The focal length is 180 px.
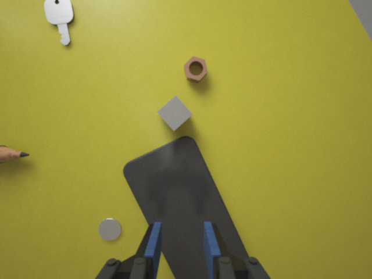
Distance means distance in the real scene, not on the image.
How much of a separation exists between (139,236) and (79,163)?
9.1cm

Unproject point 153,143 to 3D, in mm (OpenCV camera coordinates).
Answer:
(-31, 4, 175)

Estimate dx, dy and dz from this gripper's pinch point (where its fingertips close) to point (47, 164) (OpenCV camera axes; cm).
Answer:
(-12.7, -5.2, 2.7)

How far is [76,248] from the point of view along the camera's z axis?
0.176m

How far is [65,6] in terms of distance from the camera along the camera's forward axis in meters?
0.163

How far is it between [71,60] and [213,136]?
0.149m

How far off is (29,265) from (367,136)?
354mm

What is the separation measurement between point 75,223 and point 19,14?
196 mm

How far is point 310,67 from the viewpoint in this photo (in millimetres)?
180

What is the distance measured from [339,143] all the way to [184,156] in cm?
15.6

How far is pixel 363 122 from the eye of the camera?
0.185 meters

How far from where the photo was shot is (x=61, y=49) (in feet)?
0.548

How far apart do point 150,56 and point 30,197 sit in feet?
0.569

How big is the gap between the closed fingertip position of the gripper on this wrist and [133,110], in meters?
0.117

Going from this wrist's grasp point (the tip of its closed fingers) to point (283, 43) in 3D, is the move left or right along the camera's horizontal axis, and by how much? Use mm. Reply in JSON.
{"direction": "right", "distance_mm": 96}

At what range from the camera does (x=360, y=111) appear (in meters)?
0.184

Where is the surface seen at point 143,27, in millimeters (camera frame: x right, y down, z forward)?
(-39, -104, 170)

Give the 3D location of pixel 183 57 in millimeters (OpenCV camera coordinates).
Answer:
(-2, -77, 173)

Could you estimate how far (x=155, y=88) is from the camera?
0.173m

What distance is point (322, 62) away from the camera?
0.590ft

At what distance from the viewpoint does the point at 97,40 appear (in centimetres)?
16.8
